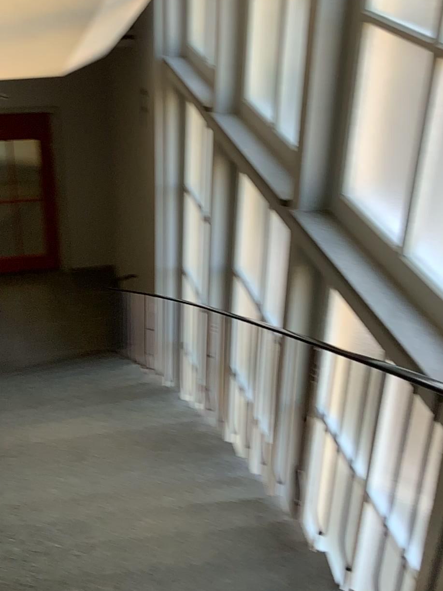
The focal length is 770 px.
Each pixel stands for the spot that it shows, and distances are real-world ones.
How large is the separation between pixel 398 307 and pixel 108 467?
1.94 m

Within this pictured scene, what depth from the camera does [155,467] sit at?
4165 mm

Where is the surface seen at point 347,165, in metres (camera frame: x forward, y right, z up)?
(3.64, 0.60, 0.62)

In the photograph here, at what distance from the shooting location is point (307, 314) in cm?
388

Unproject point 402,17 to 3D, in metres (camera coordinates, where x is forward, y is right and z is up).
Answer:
(3.22, 0.77, 1.19)

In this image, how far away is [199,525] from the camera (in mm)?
3300

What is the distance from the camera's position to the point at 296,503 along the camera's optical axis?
3.62m

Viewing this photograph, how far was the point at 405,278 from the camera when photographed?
314cm

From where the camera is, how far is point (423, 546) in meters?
2.60

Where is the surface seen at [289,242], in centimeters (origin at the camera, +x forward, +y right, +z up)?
(404, 36, 28)

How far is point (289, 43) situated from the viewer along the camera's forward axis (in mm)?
3523

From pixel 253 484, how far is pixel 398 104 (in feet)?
6.46

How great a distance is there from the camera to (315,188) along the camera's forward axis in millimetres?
3667

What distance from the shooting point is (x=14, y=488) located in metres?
3.78
